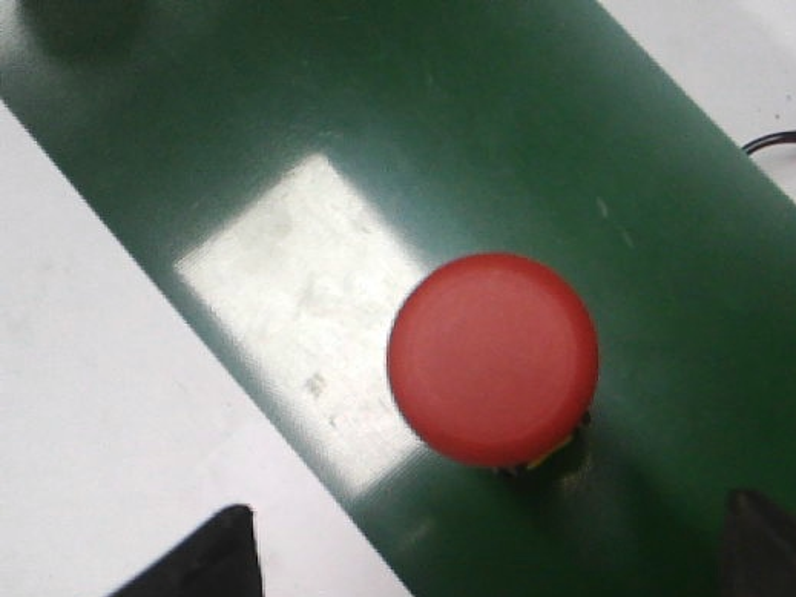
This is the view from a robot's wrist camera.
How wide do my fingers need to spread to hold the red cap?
2.8 cm
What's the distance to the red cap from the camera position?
9.9 cm
